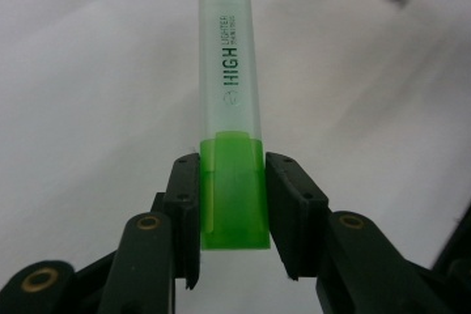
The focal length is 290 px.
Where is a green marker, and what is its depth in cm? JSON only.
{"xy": [234, 225], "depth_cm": 8.2}
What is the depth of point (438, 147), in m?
0.205
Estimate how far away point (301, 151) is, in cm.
18.4
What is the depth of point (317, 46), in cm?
21.4
